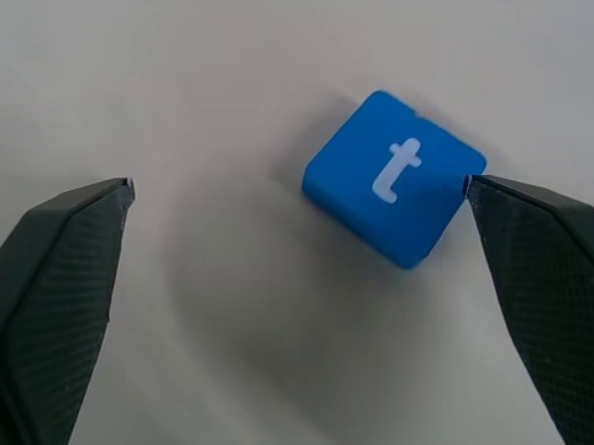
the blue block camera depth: 112 millimetres
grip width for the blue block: 33 millimetres
